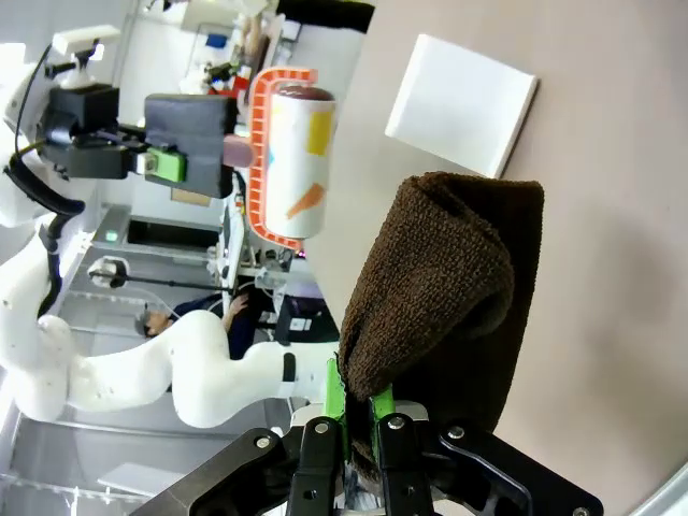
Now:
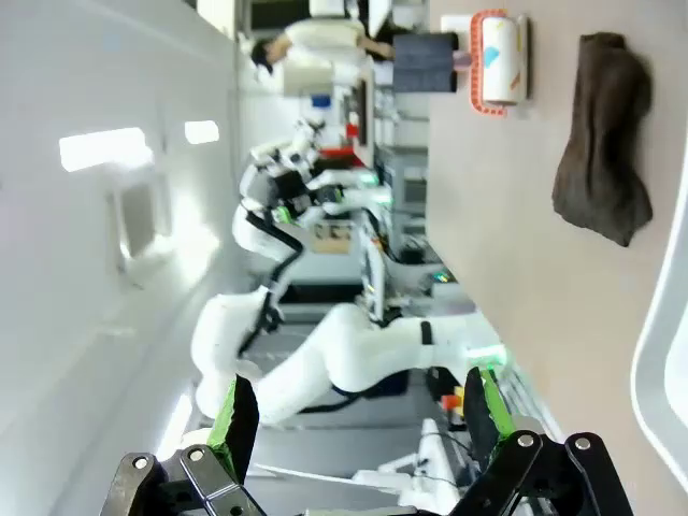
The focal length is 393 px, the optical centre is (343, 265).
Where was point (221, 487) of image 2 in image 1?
on the gripper
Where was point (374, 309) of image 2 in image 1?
[227, 274]
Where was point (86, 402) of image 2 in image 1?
out of view
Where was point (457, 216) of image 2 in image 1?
[348, 250]
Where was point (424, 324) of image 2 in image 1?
[287, 356]
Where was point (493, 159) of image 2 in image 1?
hidden
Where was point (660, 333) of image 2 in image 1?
out of view
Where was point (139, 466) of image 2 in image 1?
on the gripper
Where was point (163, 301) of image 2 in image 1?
[14, 236]
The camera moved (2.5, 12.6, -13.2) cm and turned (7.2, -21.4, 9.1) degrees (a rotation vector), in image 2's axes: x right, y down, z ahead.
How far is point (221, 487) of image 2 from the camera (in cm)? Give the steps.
In image 1: it moves with the camera, so can't triangulate
Depth ≈ 8.6 cm
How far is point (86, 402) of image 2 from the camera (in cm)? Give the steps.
In image 1: out of view, so can't triangulate
Depth ≈ 187.7 cm
